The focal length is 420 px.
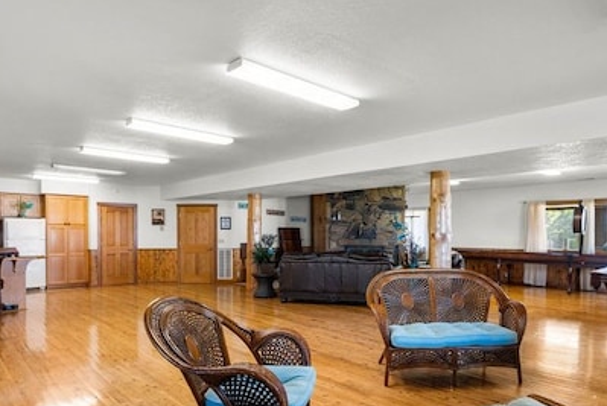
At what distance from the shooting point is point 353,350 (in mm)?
4344

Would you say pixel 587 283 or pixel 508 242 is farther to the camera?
pixel 508 242

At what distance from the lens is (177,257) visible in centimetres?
1113

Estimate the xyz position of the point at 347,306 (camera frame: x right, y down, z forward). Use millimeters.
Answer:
(787, 1784, 6978)

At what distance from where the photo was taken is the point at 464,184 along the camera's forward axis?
31.5 feet

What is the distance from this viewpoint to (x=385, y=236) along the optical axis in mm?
9297

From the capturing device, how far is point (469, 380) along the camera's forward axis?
3282 mm

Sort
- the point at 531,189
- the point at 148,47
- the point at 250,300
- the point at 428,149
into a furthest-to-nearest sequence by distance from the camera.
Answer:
the point at 531,189 > the point at 250,300 > the point at 428,149 > the point at 148,47

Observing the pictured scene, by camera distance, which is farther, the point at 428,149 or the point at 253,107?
the point at 428,149

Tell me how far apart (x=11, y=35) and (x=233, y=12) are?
144cm

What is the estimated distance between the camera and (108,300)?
26.8ft

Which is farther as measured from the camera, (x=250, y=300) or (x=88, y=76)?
(x=250, y=300)

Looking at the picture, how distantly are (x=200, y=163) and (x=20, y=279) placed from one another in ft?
11.2

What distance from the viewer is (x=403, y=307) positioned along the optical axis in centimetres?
368

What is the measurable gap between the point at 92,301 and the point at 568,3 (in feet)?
27.5

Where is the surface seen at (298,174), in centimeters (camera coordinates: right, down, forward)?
(-3, -46, 703)

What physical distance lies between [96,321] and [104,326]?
16.0 inches

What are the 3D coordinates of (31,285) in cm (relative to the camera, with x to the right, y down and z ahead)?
(-574, 180, 961)

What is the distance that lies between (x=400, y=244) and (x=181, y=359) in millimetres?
7662

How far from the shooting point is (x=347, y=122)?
4.64m

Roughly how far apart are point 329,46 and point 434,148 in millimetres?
2629

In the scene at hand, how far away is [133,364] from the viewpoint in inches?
162

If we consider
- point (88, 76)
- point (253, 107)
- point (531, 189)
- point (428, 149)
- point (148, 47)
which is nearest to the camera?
point (148, 47)
